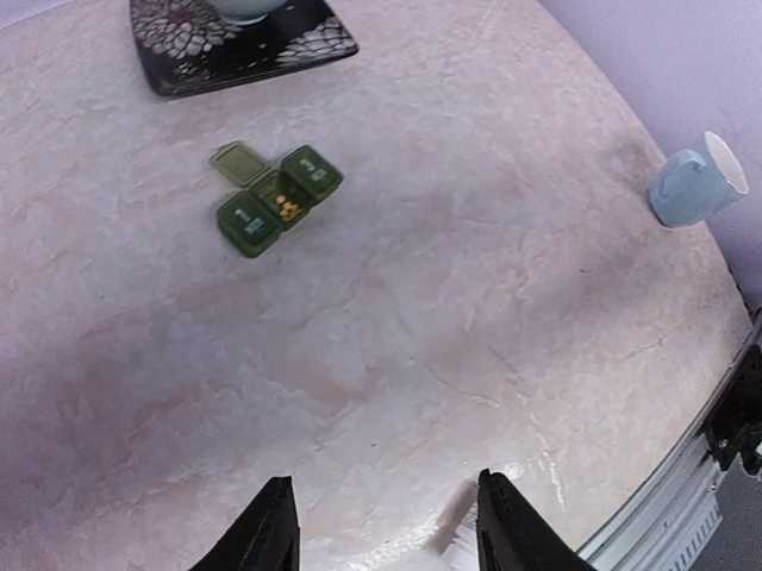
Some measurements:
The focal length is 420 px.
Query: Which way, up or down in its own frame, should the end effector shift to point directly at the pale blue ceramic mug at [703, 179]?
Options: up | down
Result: up
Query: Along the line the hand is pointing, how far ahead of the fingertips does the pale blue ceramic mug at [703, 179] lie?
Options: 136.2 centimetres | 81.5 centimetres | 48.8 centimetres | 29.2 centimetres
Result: 29.2 centimetres
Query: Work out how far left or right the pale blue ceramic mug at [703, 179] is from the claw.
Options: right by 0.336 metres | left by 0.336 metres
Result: right by 0.336 metres
